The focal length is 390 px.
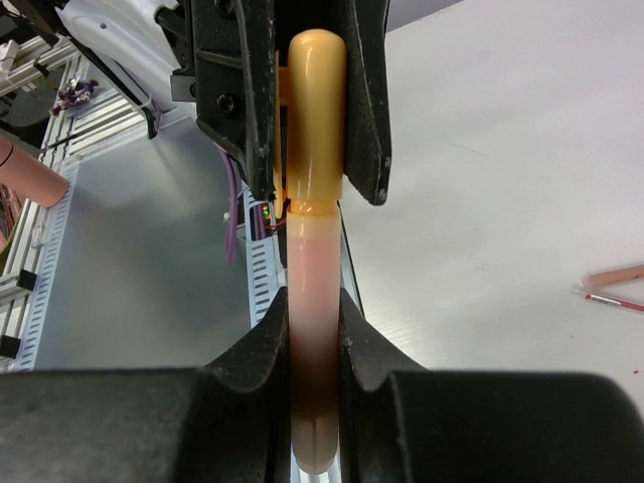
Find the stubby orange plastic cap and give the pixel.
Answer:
(314,121)

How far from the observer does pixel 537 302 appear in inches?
14.19

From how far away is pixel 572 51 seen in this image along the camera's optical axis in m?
0.469

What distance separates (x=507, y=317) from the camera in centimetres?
36.3

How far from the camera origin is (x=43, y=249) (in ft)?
2.152

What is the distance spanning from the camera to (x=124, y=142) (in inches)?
28.28

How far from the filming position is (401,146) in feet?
1.625

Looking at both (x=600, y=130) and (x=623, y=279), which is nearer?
(x=623, y=279)

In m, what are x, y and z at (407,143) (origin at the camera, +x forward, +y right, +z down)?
(0.494, 0.109, -0.124)

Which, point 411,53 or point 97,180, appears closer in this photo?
point 411,53

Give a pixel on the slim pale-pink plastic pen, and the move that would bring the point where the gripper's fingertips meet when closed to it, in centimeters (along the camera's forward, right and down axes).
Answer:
(313, 292), offset (-4.9, 0.0, -0.8)

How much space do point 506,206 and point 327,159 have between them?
14.81 inches

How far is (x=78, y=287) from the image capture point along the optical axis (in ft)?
1.913

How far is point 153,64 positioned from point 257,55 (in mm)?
352

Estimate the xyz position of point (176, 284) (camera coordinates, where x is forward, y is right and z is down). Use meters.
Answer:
(0.521, -0.191, 0.056)

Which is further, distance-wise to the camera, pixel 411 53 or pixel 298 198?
pixel 411 53

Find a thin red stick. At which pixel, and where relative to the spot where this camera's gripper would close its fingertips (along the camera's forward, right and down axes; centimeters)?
[609,298], offset (19.1, 25.5, 2.8)

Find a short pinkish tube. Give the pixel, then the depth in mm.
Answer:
(614, 275), 347 mm

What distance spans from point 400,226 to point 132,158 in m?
0.502

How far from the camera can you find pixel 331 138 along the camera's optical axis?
0.089m

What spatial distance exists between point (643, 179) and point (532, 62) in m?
0.200
